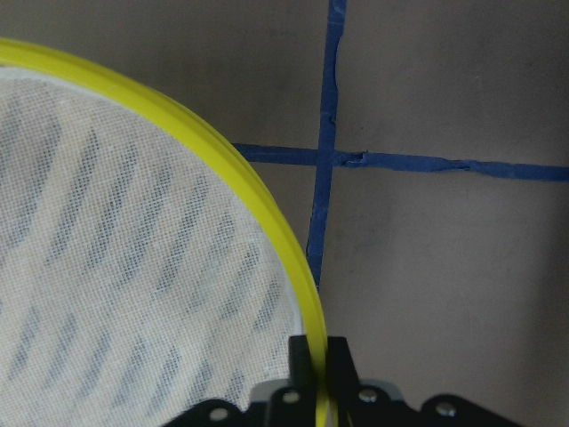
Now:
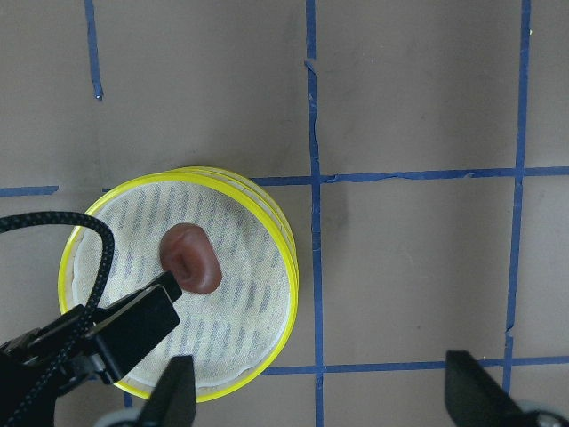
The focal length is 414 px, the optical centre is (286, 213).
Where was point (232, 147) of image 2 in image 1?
[168, 74]
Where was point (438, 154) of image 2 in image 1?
[546, 135]
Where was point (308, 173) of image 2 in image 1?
[314, 145]
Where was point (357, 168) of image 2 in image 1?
[404, 145]
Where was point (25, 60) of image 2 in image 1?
out of view
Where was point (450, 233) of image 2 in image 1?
[541, 275]
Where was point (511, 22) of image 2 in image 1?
out of view
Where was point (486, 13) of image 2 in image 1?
out of view
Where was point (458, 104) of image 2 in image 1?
out of view
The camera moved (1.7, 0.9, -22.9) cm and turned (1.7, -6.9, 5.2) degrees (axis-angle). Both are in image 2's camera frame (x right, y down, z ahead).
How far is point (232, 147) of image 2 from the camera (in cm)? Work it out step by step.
Match in image 1: (168, 74)
Lens distortion: small
With the camera's turn undone = (168, 74) rotated by (-1.7, 6.9, -5.2) degrees = (210, 100)
Parallax in y = 100 - 147 = -47 px
Pixels from centre = 100 - 213 = -113 px
Depth = (focal length × move down - pixels from centre × move ahead) / parallax = (414 × 0.9 - (-113) × (-22.9)) / (-47) = (372.6 - 2587.7) / (-47) = -2215.1 / (-47) = 47.1 cm
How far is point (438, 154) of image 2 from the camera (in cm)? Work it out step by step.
Match in image 1: (546, 135)
Lens distortion: small
With the camera's turn undone = (546, 135) rotated by (-1.7, 6.9, -5.2) degrees = (611, 114)
Parallax in x = 611 - 438 = 173 px
Pixels from centre = 611 - 286 = 325 px
Depth = (focal length × move right - pixels from centre × move ahead) / parallax = (414 × 1.7 - 325 × (-22.9)) / 173 = (703.8 - (-7442.5)) / 173 = 8146.3 / 173 = 47.1 cm
